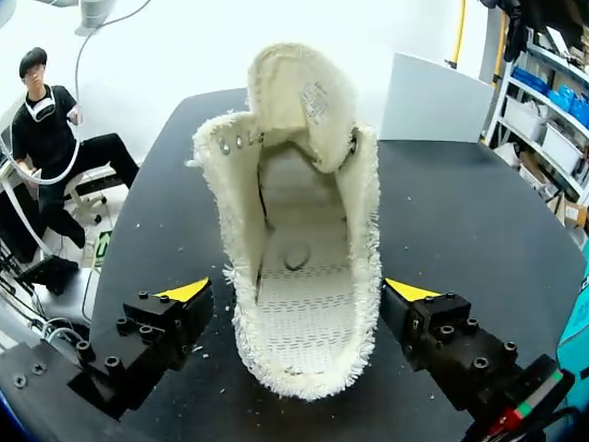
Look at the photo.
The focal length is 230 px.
So how far away from us is the surface at (448,303) in this picture?
[1] 6.7 cm
[2] 3.7 cm
Answer: 1
So how far away from us is the surface at (355,239) in this picture?
[1] 5.4 cm
[2] 10.6 cm
[3] 20.9 cm
Answer: 2
So how far away from us is the shoe seen at (298,198) in this picture?
[1] 31.9 cm
[2] 49.1 cm
[3] 13.4 cm
[4] 20.7 cm
Answer: 4
So how far away from us is the surface at (119,130) in this picture?
[1] 191.9 cm
[2] 120.1 cm
[3] 306.6 cm
[4] 489.9 cm
Answer: 2
So how far away from us is the surface at (177,256) in this picture?
[1] 16.8 cm
[2] 42.4 cm
[3] 10.6 cm
[4] 26.7 cm
Answer: 1
So how far away from us is the surface at (375,318) in this picture?
[1] 9.1 cm
[2] 4.9 cm
Answer: 1
What's the camera depth reading for the surface at (357,188)?
[1] 11.2 cm
[2] 3.0 cm
[3] 5.8 cm
[4] 1.5 cm
Answer: 1
